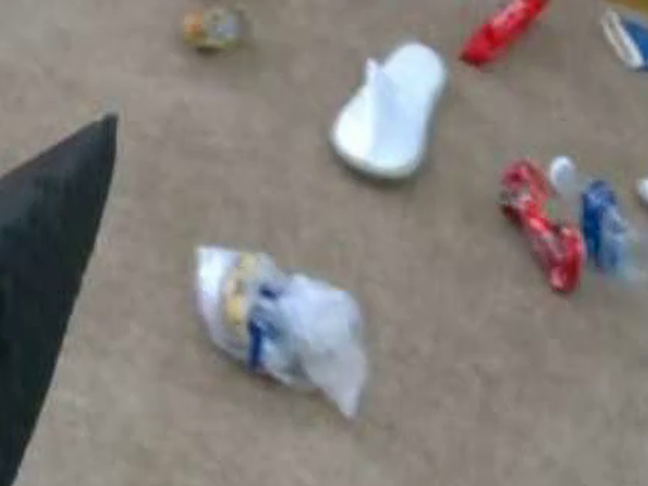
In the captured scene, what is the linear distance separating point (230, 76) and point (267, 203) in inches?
7.50

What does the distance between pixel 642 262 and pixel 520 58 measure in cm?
35.7

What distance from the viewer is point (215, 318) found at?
25.40 inches

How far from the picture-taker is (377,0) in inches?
45.06

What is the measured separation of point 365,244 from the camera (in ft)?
2.54

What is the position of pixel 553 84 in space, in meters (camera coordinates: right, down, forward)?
(0.349, -0.181, 1.095)

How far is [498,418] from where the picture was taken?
668mm

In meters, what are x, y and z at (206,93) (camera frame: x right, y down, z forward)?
(-0.140, -0.136, 0.881)

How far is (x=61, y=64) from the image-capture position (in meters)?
0.86

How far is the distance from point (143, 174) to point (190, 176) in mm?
48

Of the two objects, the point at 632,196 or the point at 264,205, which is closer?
the point at 264,205

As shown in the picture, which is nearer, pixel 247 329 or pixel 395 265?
pixel 247 329

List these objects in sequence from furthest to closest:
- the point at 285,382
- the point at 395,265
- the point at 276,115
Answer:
the point at 276,115, the point at 395,265, the point at 285,382

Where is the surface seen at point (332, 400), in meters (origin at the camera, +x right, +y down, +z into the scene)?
(0.008, 0.101, 0.645)

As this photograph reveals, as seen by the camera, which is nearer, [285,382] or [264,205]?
[285,382]

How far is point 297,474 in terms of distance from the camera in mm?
593

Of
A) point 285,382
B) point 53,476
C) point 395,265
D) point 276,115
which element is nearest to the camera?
point 53,476

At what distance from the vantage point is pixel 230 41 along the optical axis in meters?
0.94

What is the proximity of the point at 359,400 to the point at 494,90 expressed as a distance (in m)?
0.52

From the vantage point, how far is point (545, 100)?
1.05 m

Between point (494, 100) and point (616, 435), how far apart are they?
0.44 metres

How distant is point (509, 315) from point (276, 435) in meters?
0.28

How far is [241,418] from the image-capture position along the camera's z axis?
24.14 inches
